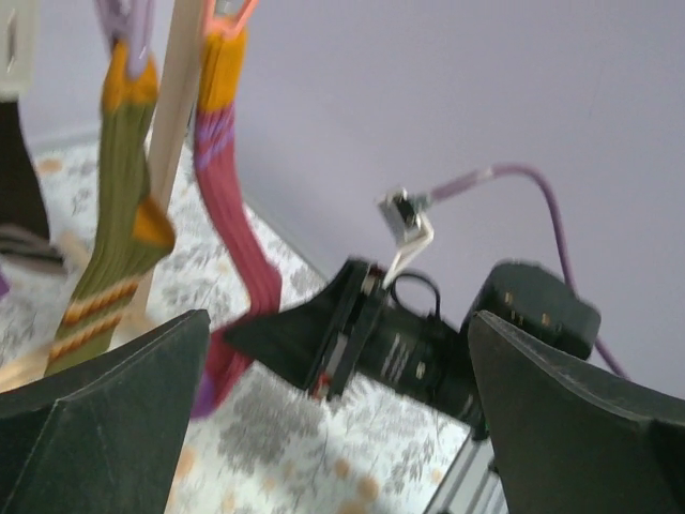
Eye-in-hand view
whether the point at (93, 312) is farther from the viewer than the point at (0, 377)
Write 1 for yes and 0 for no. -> 0
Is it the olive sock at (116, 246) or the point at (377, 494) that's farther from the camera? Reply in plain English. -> The point at (377, 494) is more distant.
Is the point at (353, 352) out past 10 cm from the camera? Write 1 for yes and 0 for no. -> 1
